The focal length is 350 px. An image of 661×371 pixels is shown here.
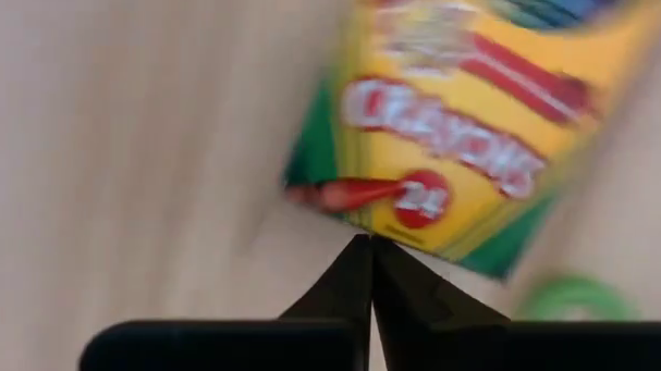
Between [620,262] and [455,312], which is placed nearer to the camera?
[455,312]

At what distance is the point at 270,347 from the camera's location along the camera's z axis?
35 millimetres

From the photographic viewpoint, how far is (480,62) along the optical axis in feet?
0.330

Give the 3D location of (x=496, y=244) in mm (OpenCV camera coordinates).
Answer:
(52, 19, 109)

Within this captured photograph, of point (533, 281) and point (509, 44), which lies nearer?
point (509, 44)

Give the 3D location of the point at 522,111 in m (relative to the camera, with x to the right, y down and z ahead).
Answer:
(0.057, -0.022, 0.102)

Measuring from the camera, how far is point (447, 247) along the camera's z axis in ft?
0.351

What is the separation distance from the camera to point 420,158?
0.103 metres

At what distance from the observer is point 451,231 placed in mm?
106

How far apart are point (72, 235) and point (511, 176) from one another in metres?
0.144

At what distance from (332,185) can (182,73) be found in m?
0.058

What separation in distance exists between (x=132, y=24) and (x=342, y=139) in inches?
2.83

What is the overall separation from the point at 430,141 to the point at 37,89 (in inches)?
4.73

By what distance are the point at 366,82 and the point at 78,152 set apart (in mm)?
94

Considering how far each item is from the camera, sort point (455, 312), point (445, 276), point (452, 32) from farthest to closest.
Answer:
point (445, 276) > point (452, 32) > point (455, 312)

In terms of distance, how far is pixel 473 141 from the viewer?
0.102 meters

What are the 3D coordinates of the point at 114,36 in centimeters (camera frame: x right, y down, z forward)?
(-6.5, -4.5, 10.8)

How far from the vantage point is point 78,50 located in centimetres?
10.8

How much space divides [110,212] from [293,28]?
0.085 meters

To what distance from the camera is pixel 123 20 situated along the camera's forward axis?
107mm

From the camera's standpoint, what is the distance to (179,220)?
121mm

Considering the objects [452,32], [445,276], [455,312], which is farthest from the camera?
[445,276]

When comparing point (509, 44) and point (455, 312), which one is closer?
point (455, 312)
